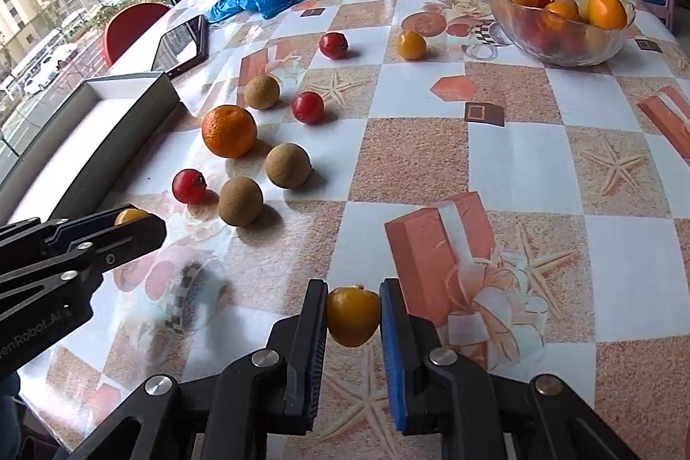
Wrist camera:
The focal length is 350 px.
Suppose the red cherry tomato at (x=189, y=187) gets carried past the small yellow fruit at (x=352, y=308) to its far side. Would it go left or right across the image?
right
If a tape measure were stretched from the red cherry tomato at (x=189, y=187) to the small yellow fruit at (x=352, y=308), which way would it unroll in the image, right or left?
right
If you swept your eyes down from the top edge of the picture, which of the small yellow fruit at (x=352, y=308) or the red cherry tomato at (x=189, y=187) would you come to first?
the red cherry tomato
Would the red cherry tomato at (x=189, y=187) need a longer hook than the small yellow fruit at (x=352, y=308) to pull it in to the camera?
yes
